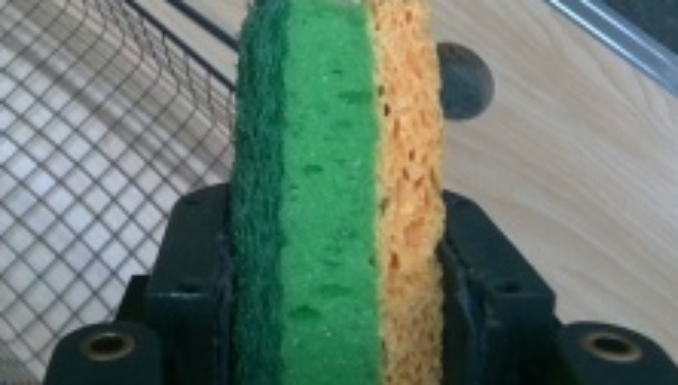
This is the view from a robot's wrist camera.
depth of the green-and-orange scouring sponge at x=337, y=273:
3 inches.
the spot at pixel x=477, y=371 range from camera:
3 inches.
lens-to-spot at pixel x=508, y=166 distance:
15 inches.
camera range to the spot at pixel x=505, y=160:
15 inches.
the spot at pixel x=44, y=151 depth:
13 inches.
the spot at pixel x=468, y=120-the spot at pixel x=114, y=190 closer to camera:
The spot at pixel x=114, y=190.
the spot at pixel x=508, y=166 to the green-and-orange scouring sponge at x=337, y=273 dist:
12 inches.
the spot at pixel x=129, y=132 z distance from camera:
13 inches.
